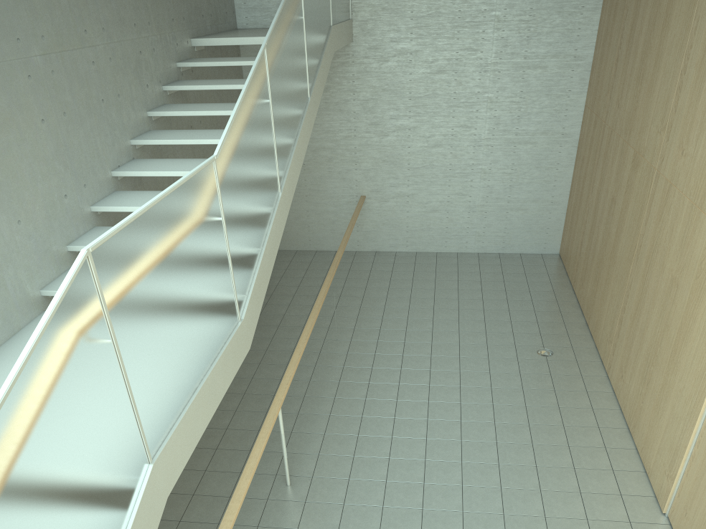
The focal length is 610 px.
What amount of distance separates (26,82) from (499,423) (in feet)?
15.1

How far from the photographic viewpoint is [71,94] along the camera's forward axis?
5.24 metres

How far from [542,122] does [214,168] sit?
6664mm

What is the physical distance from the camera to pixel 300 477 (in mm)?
5023

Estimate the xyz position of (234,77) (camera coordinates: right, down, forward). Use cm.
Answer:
(-159, -240, 932)

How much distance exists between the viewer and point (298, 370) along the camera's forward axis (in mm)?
6779

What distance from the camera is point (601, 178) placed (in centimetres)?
779

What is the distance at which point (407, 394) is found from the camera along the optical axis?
6230 millimetres

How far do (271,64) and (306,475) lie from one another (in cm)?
318

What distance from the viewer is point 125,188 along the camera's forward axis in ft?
19.6

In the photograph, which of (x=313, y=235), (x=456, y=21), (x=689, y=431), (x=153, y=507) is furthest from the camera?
(x=313, y=235)

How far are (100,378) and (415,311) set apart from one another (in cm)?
603

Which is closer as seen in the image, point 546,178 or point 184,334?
point 184,334

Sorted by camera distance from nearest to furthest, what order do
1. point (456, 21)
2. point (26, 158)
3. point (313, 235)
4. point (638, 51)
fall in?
point (26, 158) → point (638, 51) → point (456, 21) → point (313, 235)

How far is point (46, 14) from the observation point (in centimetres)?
503

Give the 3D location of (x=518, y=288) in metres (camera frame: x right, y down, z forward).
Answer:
(2.29, 0.33, 8.71)

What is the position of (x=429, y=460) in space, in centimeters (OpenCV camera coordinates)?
(68, 169, 518)

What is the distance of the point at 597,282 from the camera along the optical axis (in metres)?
7.37

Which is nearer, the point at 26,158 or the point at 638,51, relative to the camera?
the point at 26,158

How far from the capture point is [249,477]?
148 inches

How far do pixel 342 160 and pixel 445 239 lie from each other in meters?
1.96

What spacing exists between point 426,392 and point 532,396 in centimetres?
107

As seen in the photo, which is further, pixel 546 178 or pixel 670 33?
pixel 546 178
